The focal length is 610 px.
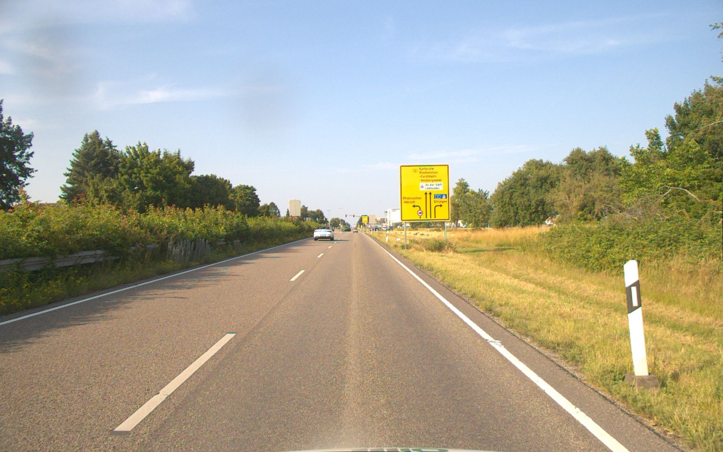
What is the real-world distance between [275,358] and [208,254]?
16.9 m

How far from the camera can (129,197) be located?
74.5 metres

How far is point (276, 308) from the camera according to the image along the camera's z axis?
11.1 metres

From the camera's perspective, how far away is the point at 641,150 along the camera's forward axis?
97.1 ft

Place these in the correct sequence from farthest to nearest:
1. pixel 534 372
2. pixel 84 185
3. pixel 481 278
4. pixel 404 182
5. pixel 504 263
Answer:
1. pixel 84 185
2. pixel 404 182
3. pixel 504 263
4. pixel 481 278
5. pixel 534 372

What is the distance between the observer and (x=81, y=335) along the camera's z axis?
8.38 meters

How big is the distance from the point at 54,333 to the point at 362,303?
214 inches

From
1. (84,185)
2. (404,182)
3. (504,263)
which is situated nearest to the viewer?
(504,263)

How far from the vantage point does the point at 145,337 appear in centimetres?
818

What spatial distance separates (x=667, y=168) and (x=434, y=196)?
12.6 meters

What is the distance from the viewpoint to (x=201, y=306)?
11388mm

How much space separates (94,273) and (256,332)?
8197 mm

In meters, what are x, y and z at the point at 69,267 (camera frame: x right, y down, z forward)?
(-7.01, 1.02, 14.31)

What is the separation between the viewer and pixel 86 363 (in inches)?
263

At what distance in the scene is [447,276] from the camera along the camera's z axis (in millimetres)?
18972

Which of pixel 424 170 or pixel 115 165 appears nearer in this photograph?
pixel 424 170

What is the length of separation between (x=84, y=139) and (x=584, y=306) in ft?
243

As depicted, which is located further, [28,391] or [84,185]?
[84,185]

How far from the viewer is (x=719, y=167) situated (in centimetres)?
3325

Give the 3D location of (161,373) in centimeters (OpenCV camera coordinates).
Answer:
(-210, 147, 620)

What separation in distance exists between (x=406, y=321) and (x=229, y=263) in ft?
48.8

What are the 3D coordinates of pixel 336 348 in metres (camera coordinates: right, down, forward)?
(-0.39, 1.50, 7.63)

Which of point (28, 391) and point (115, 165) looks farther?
point (115, 165)
